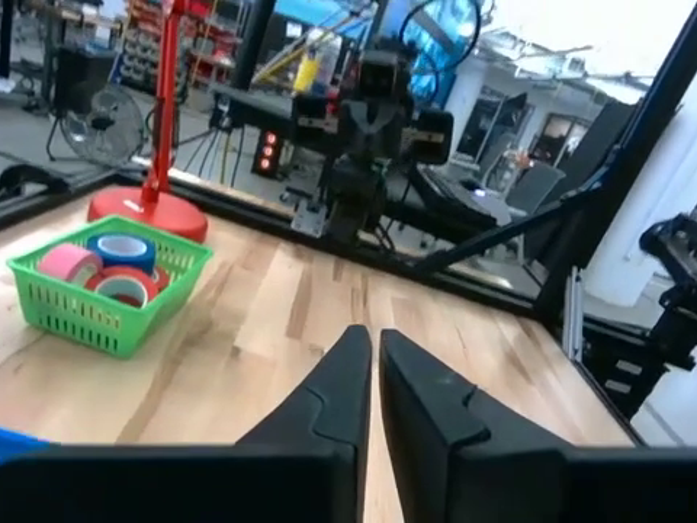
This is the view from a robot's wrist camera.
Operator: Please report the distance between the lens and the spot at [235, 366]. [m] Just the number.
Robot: 0.442
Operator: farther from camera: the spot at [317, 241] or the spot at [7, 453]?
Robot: spot at [317, 241]
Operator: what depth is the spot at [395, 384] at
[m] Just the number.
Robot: 0.086
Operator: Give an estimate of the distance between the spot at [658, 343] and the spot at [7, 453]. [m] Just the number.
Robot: 0.961
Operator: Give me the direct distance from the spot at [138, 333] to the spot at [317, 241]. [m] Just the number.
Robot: 0.438
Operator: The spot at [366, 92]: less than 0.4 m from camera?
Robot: no
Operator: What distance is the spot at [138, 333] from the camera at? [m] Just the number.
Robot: 0.385
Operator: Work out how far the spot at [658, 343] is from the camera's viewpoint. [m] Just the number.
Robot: 0.853
